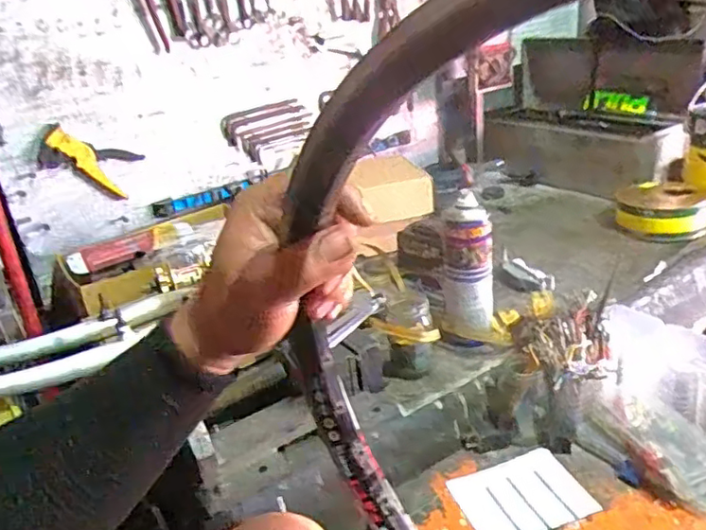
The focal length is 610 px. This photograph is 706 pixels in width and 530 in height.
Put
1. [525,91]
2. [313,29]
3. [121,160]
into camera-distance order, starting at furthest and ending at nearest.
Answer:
[525,91], [313,29], [121,160]

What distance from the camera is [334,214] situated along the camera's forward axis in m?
0.329

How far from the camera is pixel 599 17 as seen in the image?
1.460 metres

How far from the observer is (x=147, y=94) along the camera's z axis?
43.85 inches

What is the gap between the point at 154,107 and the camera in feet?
3.701

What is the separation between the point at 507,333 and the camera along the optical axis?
86.1 centimetres

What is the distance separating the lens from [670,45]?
4.536ft

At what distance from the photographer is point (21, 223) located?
1061 millimetres

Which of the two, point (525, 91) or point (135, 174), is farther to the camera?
point (525, 91)

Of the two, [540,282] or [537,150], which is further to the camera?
[537,150]

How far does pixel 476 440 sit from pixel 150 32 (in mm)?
877

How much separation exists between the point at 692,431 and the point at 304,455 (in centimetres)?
46.1

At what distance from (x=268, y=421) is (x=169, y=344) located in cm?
35.6

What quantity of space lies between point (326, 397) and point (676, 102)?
1.323 m

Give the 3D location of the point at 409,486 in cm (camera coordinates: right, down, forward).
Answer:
(6.9, 27.3, 75.0)

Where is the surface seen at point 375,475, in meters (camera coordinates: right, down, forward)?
(0.017, 0.164, 0.474)

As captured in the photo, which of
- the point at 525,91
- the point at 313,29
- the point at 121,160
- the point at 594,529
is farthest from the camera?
the point at 525,91

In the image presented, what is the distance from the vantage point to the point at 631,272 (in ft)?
3.378

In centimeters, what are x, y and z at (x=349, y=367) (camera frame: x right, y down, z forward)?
(-0.4, 12.2, 72.3)

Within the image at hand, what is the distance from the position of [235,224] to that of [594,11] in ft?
4.607

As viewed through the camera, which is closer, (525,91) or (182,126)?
(182,126)

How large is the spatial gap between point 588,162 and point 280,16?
2.505ft

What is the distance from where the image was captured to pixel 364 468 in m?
0.470
